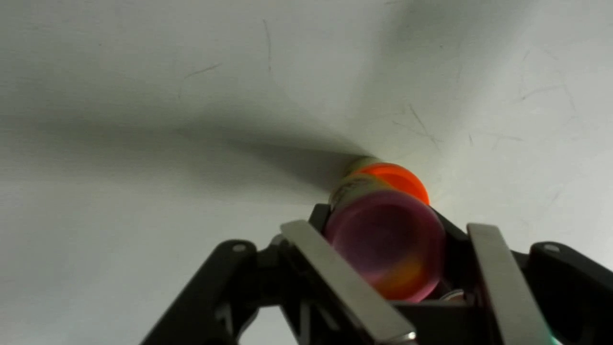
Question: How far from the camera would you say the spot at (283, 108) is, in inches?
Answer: 9.2in.

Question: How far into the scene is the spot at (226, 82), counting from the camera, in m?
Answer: 0.231m.

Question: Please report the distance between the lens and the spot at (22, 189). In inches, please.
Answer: 10.0in.

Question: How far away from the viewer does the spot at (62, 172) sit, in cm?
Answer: 25.0cm.

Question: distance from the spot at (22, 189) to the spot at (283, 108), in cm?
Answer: 19.8cm.

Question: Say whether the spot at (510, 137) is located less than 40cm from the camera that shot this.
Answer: Yes.

